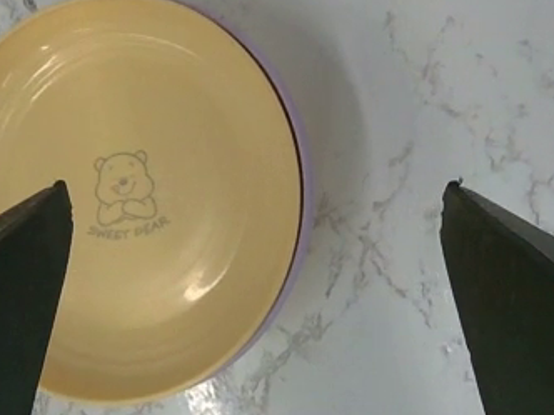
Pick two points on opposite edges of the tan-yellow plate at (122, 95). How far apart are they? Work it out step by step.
True size: about 19.6 cm
Edge pixels: (6, 35), (241, 344)
Apparent size = sqrt((241 - 6)^2 + (344 - 35)^2) = 388 px
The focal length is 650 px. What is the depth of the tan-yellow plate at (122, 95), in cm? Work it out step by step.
Depth = focal length * true size / apparent size = 650 * 19.6 / 388 = 32.8 cm
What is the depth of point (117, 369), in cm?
32.2
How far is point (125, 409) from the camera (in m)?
0.357
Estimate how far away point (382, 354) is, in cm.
33.1
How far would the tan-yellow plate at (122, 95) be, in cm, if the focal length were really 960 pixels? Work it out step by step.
Depth = focal length * true size / apparent size = 960 * 19.6 / 388 = 48.5 cm
